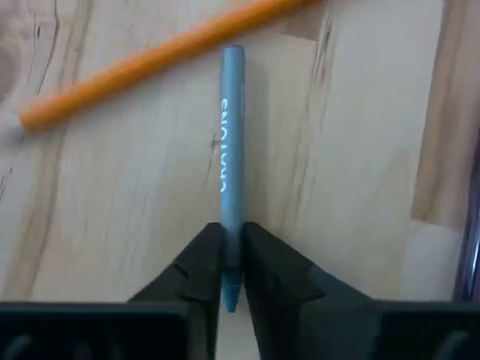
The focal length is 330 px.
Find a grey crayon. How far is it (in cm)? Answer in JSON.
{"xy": [232, 66], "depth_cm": 10.1}
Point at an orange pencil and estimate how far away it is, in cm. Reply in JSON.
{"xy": [46, 114], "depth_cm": 10.3}
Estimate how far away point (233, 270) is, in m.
0.097
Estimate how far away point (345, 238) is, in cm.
10.3
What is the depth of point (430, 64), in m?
0.108
